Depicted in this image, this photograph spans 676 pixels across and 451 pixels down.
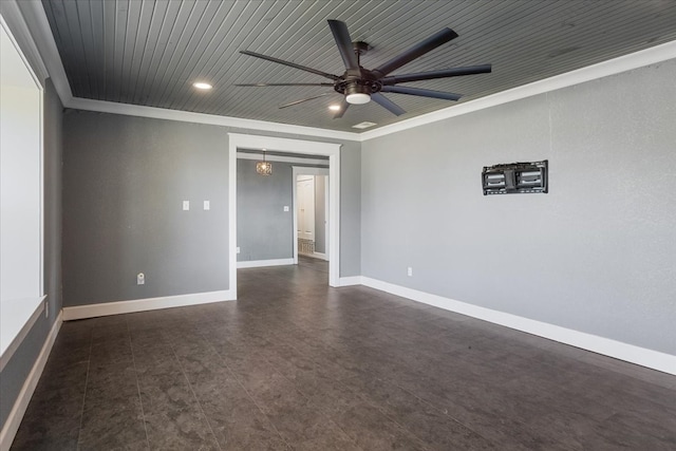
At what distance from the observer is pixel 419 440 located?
201cm

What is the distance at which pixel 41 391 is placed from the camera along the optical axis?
99.0 inches

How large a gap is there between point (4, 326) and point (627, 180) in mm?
4463

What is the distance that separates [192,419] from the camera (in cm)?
220

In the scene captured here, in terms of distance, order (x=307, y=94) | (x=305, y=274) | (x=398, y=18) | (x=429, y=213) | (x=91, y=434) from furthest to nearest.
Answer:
(x=305, y=274) > (x=429, y=213) > (x=307, y=94) > (x=398, y=18) > (x=91, y=434)

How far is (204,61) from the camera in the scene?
3.14 m

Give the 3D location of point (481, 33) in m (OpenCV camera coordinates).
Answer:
(1.03, -1.38, 2.66)

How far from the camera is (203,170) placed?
491 centimetres

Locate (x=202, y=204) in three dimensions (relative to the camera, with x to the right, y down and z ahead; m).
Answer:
(-1.80, -0.28, 4.90)

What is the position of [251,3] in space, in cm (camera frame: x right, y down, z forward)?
(-52, -135, 226)

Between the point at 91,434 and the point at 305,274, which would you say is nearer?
the point at 91,434

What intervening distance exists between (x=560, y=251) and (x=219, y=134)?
14.0 feet

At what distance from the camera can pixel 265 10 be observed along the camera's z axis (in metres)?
2.33

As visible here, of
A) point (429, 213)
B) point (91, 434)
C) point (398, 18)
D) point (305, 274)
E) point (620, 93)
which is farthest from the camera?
point (305, 274)

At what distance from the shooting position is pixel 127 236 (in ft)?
14.6

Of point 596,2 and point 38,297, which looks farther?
point 38,297

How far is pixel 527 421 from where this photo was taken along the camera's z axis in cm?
220

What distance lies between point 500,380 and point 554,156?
2.18m

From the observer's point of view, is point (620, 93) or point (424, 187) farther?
point (424, 187)

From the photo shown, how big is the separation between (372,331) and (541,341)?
1622 millimetres

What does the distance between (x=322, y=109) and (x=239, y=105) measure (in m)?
1.00

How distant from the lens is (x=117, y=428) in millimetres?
2113

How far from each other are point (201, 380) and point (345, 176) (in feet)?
13.2
